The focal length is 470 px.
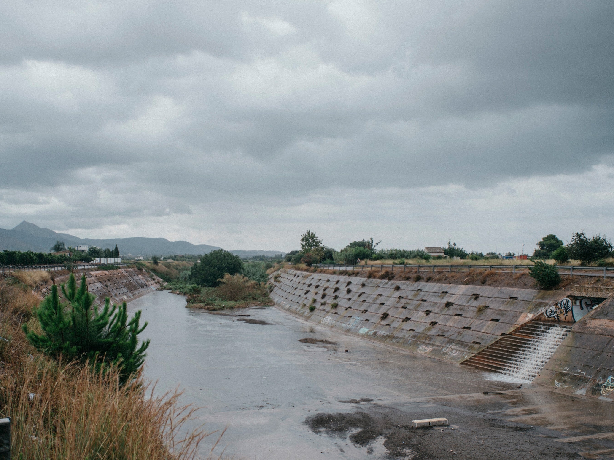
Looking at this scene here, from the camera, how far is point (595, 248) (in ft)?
96.4

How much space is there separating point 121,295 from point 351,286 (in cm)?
3024

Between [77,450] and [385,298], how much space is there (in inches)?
1193

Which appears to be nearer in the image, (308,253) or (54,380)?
(54,380)

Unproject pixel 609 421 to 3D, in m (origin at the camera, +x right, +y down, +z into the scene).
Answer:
(8.69, 5.61, 14.33)

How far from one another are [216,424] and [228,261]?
2193 inches

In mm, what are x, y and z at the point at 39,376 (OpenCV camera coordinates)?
(-4732, 2607, 7816)

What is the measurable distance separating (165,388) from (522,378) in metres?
14.2

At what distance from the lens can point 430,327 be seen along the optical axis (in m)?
27.3

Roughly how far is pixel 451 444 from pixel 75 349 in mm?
9155

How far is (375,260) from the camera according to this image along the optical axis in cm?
5683

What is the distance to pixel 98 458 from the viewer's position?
15.0 feet

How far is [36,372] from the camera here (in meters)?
6.56

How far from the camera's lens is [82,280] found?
9.86 metres

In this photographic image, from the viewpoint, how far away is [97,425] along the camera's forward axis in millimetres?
4783

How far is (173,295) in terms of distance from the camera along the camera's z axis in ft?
214

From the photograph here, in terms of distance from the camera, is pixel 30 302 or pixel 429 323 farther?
pixel 429 323

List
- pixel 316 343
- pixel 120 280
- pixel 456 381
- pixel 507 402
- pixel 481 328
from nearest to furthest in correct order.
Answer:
pixel 507 402
pixel 456 381
pixel 481 328
pixel 316 343
pixel 120 280

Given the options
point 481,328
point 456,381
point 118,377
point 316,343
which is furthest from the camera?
point 316,343

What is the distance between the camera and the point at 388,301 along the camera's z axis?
32920 millimetres

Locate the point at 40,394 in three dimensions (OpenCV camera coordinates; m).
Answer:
(-3.32, 2.05, 5.49)

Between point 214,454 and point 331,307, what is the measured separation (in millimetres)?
29211
